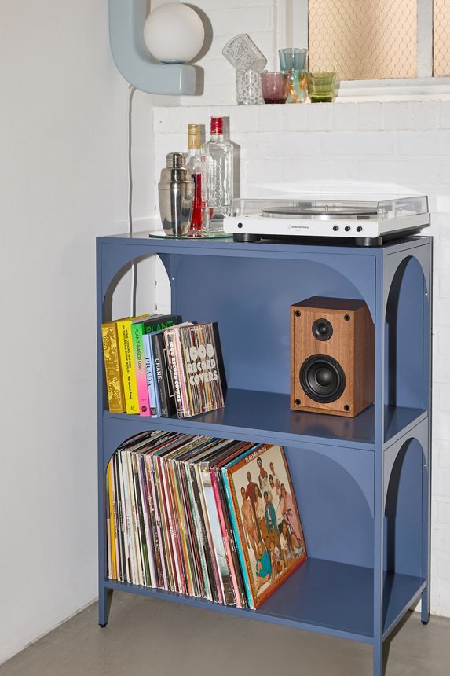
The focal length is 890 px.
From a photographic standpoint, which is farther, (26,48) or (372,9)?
(372,9)

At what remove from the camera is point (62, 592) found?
2581 mm

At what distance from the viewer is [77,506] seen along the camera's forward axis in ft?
8.60

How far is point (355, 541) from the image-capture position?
266 cm

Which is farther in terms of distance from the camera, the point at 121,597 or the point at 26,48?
the point at 121,597

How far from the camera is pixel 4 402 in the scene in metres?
2.30

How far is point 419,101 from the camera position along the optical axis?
2.59 meters

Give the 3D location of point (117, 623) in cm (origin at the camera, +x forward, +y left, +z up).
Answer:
(258, 31, -83)

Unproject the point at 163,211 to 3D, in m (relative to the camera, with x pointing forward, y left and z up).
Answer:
(2.48, 0.17, 0.35)

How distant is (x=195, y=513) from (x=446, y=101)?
132 centimetres

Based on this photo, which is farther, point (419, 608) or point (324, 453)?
point (419, 608)

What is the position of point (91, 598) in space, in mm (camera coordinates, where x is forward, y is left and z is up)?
(2715, 406, -791)

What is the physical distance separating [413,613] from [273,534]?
19.9 inches

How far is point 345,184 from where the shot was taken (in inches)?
102

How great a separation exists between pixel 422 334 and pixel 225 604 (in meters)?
0.92

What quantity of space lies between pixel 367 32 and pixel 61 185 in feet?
3.71

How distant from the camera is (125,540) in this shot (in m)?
2.55

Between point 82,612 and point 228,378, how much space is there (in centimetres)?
82

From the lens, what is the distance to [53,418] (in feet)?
8.18

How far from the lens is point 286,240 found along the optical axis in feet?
7.47

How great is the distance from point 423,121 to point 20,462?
4.72 feet
